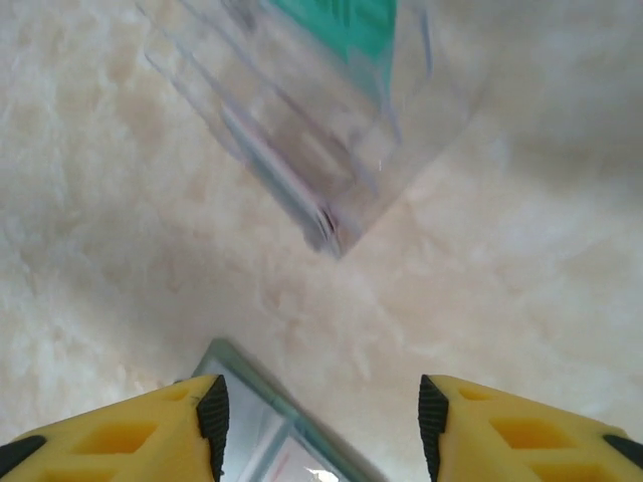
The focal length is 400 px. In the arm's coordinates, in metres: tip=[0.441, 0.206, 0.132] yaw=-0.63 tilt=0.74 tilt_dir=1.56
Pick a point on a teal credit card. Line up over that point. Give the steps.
Teal credit card: pixel (352, 27)
Where the gripper would land: (434, 342)
Gap right in the image ~ -0.002 m
Gap up in the image ~ 0.113 m
Image right, in the arm's axes = (cos(yaw), sin(yaw)) = (cos(-0.63), sin(-0.63)) = (0.808, -0.589)
Image up, in the arm's axes = (-sin(yaw), cos(yaw)) = (0.589, 0.808)
Move = gap right * image right + gap up * image up = -0.002 * (0.808, -0.589) + 0.113 * (0.589, 0.808) = (0.065, 0.092) m
New position = tip + move = (0.441, 0.206) + (0.065, 0.092) = (0.506, 0.298) m
Length of the move = sqrt(0.065**2 + 0.092**2) = 0.113 m
Already lined up (within 0.02 m)? 0.113 >= 0.02, so no
